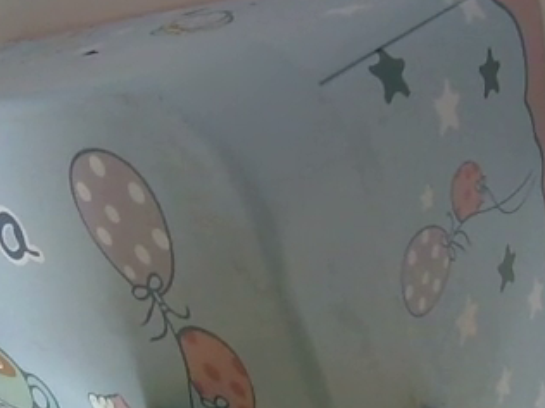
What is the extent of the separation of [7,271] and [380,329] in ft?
0.176

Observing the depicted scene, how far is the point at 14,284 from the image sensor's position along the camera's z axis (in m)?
0.095

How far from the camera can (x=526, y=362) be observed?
105 millimetres

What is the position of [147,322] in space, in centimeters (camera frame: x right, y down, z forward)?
(-1.4, 1.3, 7.7)

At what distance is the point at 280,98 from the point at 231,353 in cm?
2.7

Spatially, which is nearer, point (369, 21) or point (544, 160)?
point (369, 21)

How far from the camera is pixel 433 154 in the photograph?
79 mm

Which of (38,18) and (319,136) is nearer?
(319,136)

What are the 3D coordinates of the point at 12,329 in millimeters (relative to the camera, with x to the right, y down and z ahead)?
(-39, 19, 104)

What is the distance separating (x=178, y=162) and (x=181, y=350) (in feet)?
0.081

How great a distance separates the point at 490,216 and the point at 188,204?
0.047 metres

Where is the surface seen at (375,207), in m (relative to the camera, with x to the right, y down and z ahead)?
(0.011, 0.000, 0.070)

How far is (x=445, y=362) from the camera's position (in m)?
0.083

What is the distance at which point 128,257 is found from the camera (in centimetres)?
7.2

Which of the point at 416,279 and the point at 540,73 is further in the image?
the point at 540,73

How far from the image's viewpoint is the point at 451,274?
0.083 metres

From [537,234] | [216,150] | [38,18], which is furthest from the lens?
[38,18]

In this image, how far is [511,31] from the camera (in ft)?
0.324

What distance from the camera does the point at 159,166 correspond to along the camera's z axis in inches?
2.47

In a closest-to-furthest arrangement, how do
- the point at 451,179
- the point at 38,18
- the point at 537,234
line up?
the point at 451,179 < the point at 537,234 < the point at 38,18

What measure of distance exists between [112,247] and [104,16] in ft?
0.391

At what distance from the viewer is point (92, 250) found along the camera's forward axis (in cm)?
7.6

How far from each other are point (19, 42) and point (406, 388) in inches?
6.71
